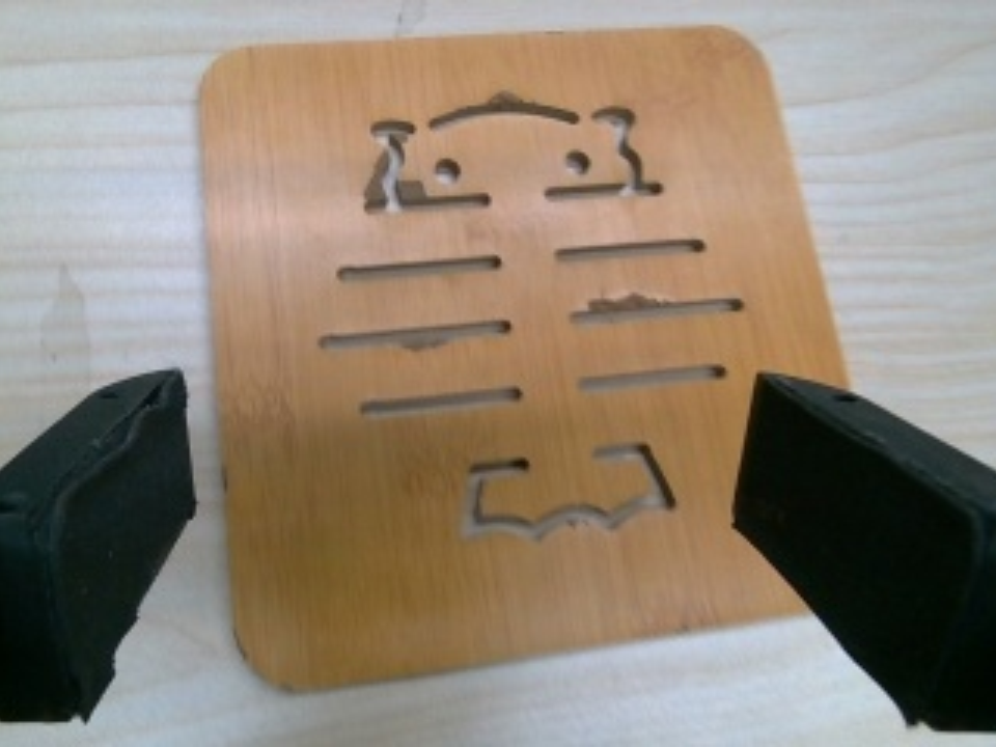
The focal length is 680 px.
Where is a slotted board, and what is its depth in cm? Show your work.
Position in the image: (499, 331)
Endpoints: (220, 372), (832, 329)
Apparent size = sqrt((832 - 220)**2 + (372 - 329)**2) = 614 px
True size ~ 14.2 cm
Distance from the camera = focal length * true size / apparent size = 680 * 14.2 / 614 = 15.7 cm
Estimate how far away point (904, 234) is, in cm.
16.8
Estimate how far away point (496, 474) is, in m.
0.14
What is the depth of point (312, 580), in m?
0.14
